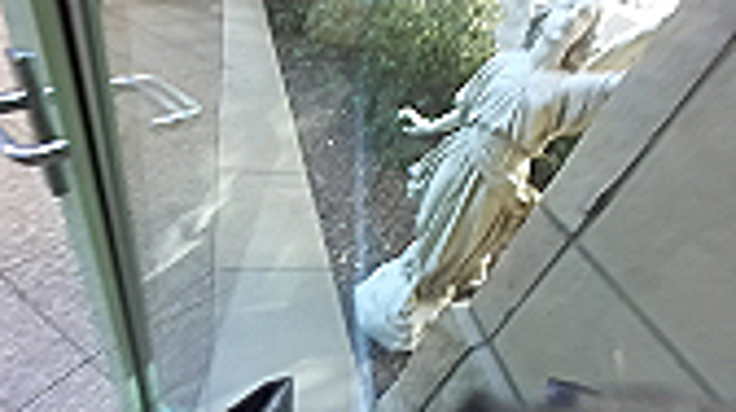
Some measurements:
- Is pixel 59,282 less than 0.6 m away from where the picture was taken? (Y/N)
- N.
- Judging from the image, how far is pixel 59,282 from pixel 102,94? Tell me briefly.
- Best guess: 1.20 m.
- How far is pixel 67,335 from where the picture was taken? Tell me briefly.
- Close to 1.28 m.
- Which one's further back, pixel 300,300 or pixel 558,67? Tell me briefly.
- Pixel 300,300 is farther.
